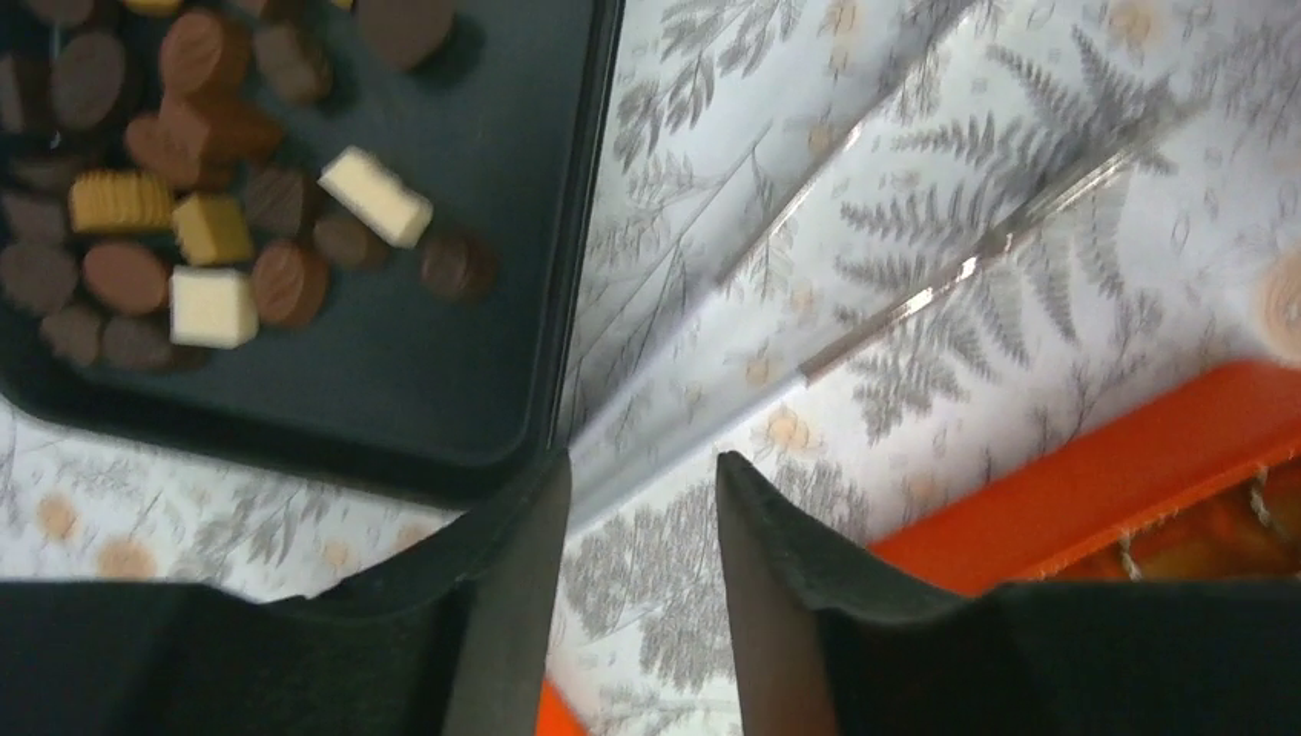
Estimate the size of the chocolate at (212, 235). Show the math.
Physical span ≈ 2.7 cm
Edges: (203, 195), (220, 265)
Apparent span = sqrt((220 - 203)^2 + (265 - 195)^2) = 72 px
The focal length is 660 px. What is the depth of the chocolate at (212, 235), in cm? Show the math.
Distance = focal length * physical span / apparent span = 660 * 2.7 / 72 = 24.8 cm
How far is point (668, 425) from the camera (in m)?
0.266
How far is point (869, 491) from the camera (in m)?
0.263
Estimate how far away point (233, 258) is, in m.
0.260
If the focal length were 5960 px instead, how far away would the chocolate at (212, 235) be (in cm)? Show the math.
Distance = focal length * physical span / apparent span = 5960 * 2.7 / 72 = 223.5 cm
